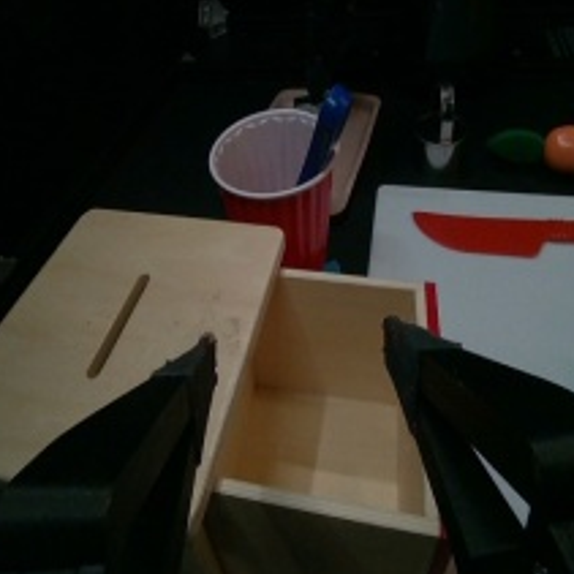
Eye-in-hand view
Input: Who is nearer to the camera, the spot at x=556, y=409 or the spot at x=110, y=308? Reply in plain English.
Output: Of the spot at x=556, y=409 and the spot at x=110, y=308, the lower depth value goes to the spot at x=556, y=409.
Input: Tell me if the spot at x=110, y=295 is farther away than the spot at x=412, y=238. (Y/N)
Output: N
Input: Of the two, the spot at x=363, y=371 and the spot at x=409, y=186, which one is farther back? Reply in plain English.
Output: Of the spot at x=363, y=371 and the spot at x=409, y=186, the one farther from the camera is the spot at x=409, y=186.
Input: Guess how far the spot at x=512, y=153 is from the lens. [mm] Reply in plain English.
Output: Looking through the camera, the spot at x=512, y=153 is about 400 mm away.
